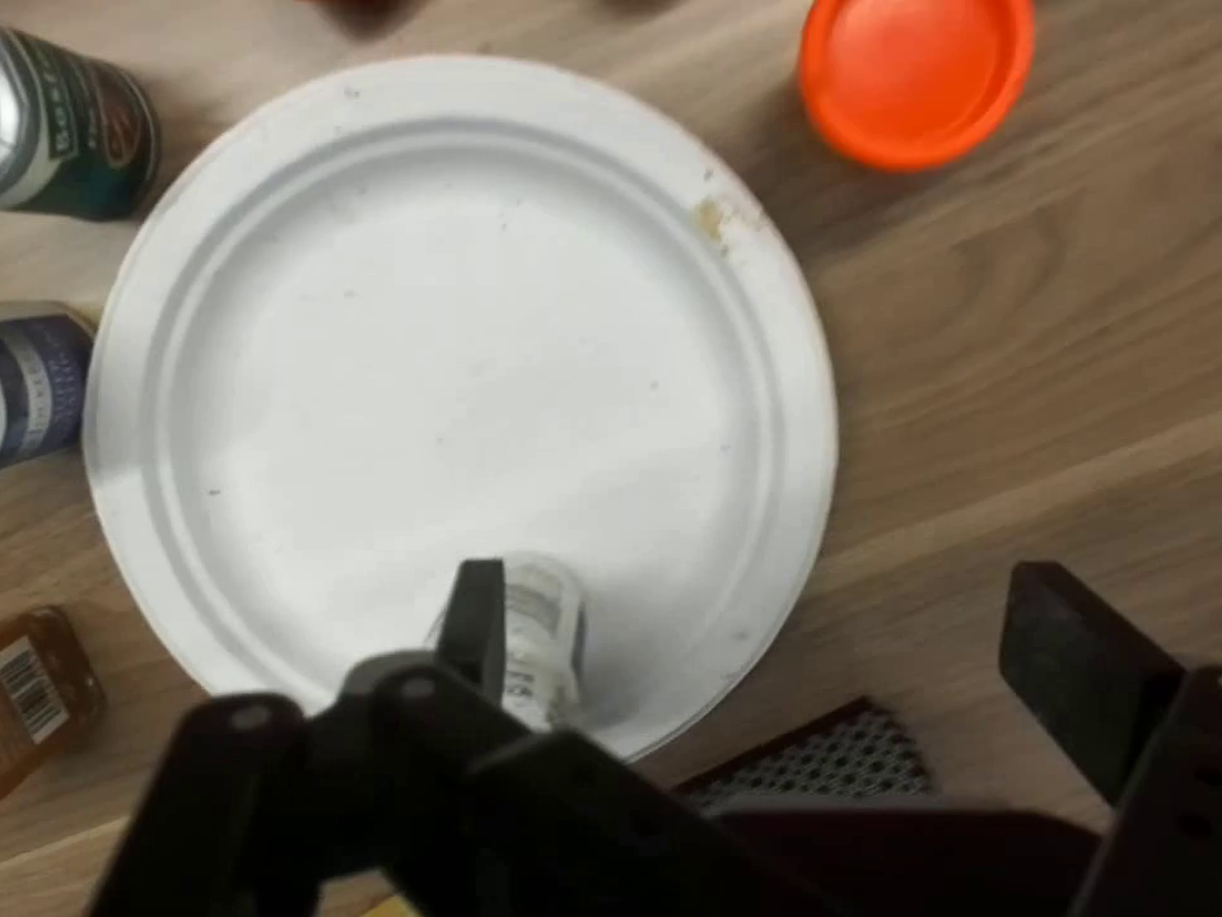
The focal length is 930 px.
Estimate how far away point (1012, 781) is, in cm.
31.3
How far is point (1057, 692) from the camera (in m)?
0.142
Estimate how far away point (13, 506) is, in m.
0.302
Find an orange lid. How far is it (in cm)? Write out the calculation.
Position in the image: (914, 65)
Endpoints: (801, 85), (1022, 85)
Size in pixels = 1022 - 801 = 221 px
Physical size: about 4.9 cm
Depth = focal length * physical size / size in pixels = 930 * 4.9 / 221 = 20.6 cm
